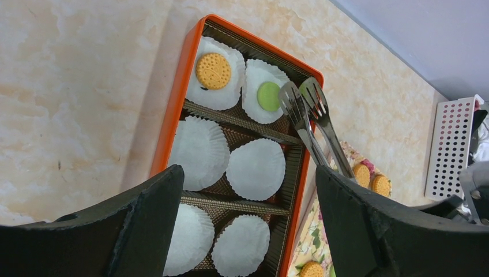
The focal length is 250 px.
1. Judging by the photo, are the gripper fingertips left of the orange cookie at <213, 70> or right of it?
right
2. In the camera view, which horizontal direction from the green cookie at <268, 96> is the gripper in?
left
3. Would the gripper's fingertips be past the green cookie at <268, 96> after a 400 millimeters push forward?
Yes.
